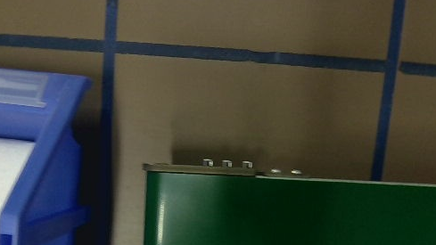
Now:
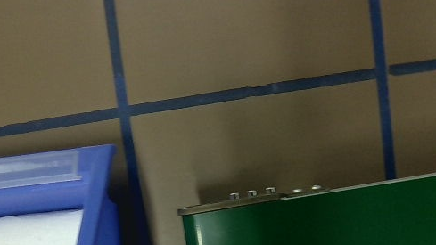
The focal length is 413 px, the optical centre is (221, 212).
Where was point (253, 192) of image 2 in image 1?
[229, 163]
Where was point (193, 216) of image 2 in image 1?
[158, 174]
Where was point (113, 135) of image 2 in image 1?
[93, 70]
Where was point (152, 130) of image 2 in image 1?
[135, 74]
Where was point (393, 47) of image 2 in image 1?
[410, 43]
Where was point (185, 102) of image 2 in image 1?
[178, 52]
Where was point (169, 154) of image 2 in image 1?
[149, 104]
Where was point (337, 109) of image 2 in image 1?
[337, 95]
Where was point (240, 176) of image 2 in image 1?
[220, 145]
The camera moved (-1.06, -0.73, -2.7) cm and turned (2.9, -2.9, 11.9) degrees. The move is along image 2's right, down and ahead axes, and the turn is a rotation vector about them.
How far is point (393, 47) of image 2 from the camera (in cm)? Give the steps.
Same point in image 1: (410, 43)
Lens distortion: small
Without the rotation = (410, 43) rotated by (-2.9, 2.9, -11.9) degrees = (394, 26)
Disparity in y = 26 - 47 = -21 px
Pixels from centre = 26 - 212 = -186 px
Depth = (focal length × move down - pixels from centre × move ahead) / disparity = (413 × (-0.73) - (-186) × (-2.7)) / (-21) = (-301.49 - 502.2) / (-21) = -803.69 / (-21) = 38.3 cm
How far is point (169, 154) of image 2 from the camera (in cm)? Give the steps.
Same point in image 1: (149, 104)
Lens distortion: small
Without the rotation = (149, 104) rotated by (-2.9, 2.9, -11.9) degrees = (153, 141)
Disparity in x = 153 - 169 = -16 px
Pixels from centre = 153 - 221 = -68 px
Depth = (focal length × move right - pixels from centre × move ahead) / disparity = (413 × (-1.06) - (-68) × (-2.7)) / (-16) = (-437.78 - 183.6) / (-16) = -621.38 / (-16) = 38.8 cm
